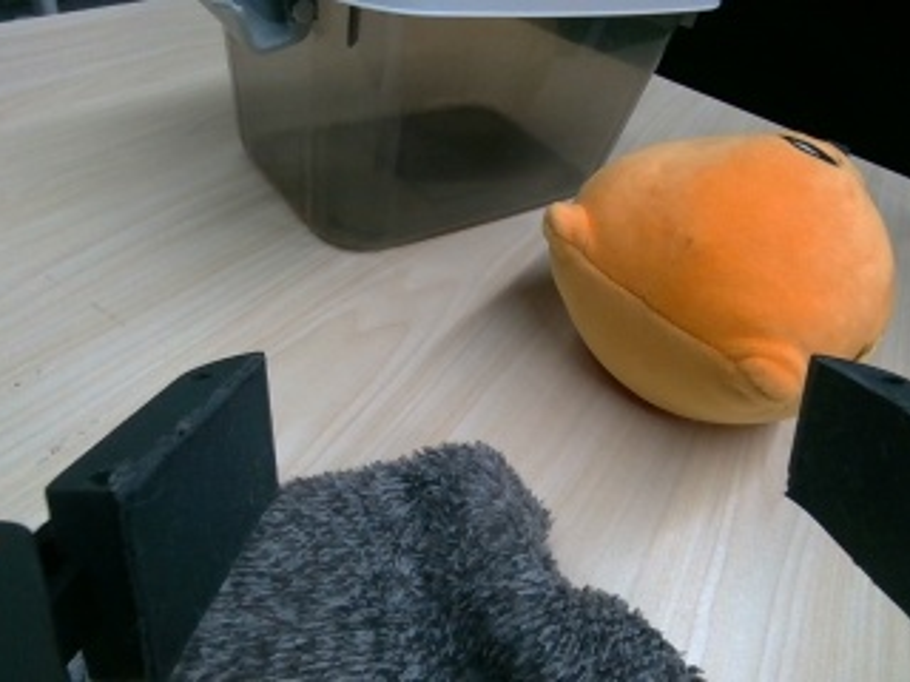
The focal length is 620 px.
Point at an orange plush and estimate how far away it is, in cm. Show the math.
Location: (718, 237)
Edges: (578, 328), (883, 227)
Size in the image = sqrt((883 - 578)**2 + (328 - 227)**2) = 321 px
Physical size ~ 12.0 cm
Depth = focal length * physical size / size in the image = 620 * 12.0 / 321 = 23.2 cm
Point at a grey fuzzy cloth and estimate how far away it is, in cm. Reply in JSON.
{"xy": [396, 583], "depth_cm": 17.4}
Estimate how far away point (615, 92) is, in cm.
33.3
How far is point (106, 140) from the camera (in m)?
0.330
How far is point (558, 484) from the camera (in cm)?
22.9
